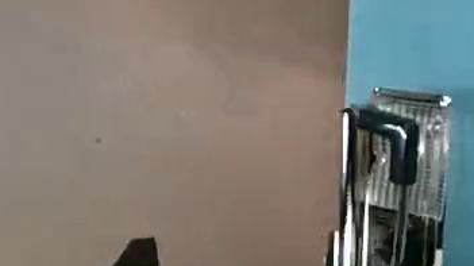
Relative to the jaws, the side-to-side position of the clip at (408, 145) is 3.6cm right.
